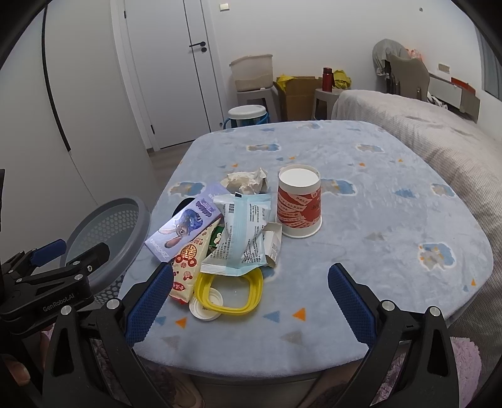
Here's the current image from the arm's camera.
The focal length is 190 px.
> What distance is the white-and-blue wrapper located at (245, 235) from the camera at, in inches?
About 8.2 in from the camera.
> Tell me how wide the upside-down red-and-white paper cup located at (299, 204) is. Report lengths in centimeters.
About 5.7 cm, judging by the image.
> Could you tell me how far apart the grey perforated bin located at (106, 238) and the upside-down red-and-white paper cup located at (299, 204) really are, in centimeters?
About 49.5 cm apart.
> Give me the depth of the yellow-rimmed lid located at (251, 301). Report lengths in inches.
I'd say 7.7 in.
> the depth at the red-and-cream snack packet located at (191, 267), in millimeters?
Maybe 213 mm.
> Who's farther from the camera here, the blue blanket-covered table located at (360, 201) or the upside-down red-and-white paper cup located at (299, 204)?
The blue blanket-covered table is deeper.
